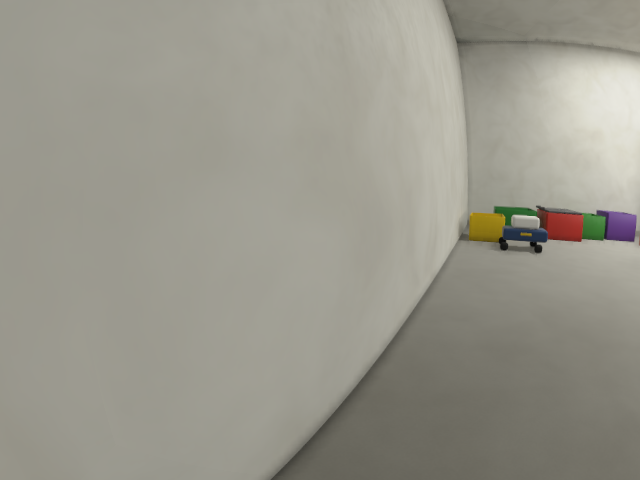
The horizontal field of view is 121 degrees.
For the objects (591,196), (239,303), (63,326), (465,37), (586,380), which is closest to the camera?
(63,326)

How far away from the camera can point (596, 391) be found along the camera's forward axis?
0.472m

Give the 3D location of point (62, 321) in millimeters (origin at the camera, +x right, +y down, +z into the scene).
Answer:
(-203, 64, 171)

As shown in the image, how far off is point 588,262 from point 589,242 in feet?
3.678

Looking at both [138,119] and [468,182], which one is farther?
[468,182]

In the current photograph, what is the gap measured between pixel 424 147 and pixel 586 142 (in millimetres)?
3644

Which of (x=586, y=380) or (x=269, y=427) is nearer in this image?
(x=269, y=427)

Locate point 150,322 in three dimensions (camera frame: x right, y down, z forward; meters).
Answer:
(-0.159, 0.077, 0.246)

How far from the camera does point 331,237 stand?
0.533 m

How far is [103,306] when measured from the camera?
205mm

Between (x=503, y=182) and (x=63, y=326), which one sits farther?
(x=503, y=182)

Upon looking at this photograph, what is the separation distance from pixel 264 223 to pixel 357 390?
0.517 m

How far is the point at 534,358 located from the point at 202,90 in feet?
3.307

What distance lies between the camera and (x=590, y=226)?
242.1 cm

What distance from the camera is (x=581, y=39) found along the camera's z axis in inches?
92.62

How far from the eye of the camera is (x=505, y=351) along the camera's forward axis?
76.5 cm

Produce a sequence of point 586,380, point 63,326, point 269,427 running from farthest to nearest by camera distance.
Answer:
point 586,380 > point 269,427 > point 63,326

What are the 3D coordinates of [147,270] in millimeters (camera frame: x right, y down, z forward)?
(-156, 28, 243)

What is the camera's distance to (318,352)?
0.521 meters

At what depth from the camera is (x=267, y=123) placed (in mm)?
368

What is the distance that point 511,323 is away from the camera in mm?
938

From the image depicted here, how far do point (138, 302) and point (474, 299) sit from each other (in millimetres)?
1310

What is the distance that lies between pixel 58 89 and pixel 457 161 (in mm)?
2772
